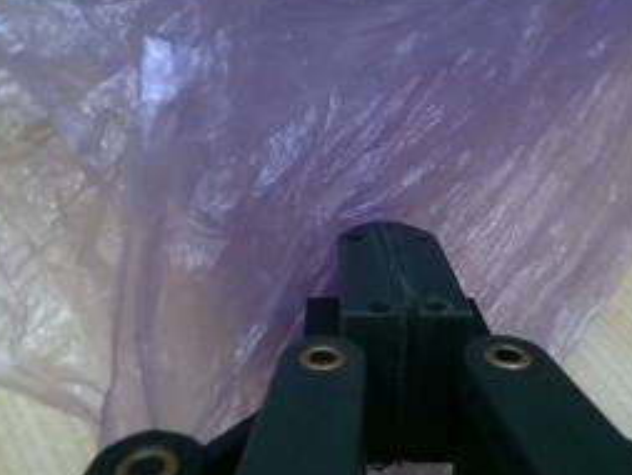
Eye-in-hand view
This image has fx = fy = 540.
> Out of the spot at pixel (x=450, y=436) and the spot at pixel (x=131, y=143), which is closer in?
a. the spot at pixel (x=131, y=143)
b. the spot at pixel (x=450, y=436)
b
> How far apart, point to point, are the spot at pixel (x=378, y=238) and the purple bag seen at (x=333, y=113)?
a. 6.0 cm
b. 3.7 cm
b
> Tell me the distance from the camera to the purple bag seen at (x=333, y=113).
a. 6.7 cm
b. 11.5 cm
b
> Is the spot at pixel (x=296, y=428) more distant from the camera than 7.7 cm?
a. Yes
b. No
b
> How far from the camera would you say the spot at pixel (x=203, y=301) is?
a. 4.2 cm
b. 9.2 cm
b
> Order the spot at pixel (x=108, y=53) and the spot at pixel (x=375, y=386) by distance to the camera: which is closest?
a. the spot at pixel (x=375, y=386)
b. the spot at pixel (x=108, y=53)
a
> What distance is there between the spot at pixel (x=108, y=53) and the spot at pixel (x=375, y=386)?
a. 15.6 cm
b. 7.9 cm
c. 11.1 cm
c
